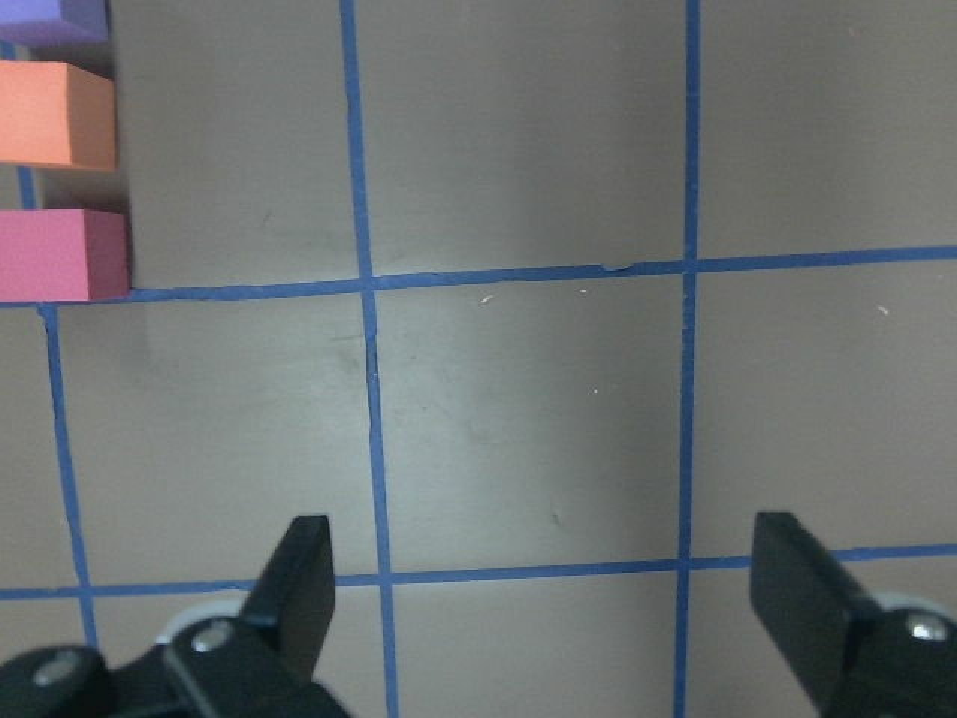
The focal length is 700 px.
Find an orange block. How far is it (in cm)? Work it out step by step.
Position in the image: (57, 118)
Edge pixels: (58, 63), (58, 166)
Size in the image = 166 - 63 = 103 px
True size: about 6.3 cm
Depth = focal length * true size / size in the image = 700 * 6.3 / 103 = 42.8 cm
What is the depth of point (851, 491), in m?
0.56
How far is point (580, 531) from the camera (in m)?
0.56
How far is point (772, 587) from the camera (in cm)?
13.3
